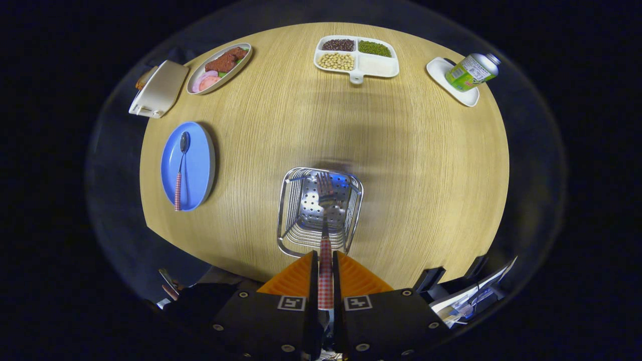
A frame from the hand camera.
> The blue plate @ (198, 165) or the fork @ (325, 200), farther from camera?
blue plate
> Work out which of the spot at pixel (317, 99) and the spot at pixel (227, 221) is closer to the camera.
spot at pixel (317, 99)
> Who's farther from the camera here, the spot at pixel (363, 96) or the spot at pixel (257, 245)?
spot at pixel (257, 245)
